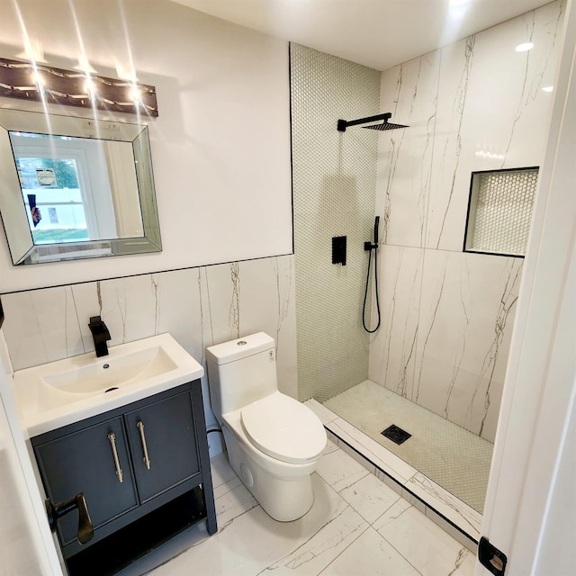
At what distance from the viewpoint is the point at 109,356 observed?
157 centimetres

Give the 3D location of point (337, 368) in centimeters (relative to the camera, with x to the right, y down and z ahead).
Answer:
(40, 66, 268)

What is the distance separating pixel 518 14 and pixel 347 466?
8.86ft

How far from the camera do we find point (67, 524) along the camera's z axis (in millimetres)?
1264

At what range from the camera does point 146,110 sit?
156 cm

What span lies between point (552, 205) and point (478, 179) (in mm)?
1906

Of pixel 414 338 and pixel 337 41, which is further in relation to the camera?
pixel 414 338

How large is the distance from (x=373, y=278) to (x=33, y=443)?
2312 mm

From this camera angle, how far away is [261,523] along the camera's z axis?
5.64 feet

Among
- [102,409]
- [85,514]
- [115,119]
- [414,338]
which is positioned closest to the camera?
[85,514]

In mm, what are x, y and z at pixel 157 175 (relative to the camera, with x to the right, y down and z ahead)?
(-657, -566, 1649)

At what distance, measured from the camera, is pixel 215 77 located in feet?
5.67

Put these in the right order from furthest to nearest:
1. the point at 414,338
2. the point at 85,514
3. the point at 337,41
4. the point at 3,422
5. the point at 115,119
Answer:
the point at 414,338 → the point at 337,41 → the point at 115,119 → the point at 85,514 → the point at 3,422

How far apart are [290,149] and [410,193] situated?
0.93m

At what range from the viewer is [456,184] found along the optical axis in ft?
6.81

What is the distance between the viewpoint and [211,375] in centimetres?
193

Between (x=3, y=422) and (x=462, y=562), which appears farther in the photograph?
(x=462, y=562)

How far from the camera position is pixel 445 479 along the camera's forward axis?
6.27ft

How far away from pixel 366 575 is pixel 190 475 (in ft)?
3.02

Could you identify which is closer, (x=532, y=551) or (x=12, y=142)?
(x=532, y=551)

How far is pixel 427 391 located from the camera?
8.20 feet

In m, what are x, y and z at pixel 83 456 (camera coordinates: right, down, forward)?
(-0.78, 0.64, 1.25)

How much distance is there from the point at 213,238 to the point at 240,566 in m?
1.64
